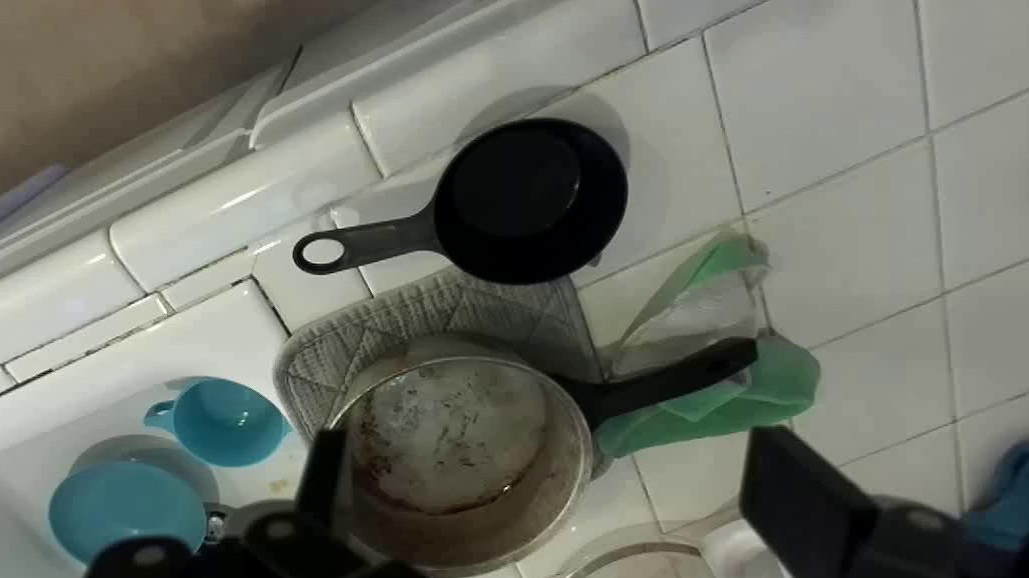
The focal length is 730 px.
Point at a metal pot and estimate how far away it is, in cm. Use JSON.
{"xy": [469, 428], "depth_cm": 48.7}
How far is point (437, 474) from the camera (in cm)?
50.2
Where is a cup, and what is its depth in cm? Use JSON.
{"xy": [220, 418], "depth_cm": 65.1}
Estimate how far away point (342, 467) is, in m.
0.14
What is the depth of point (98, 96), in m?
1.26
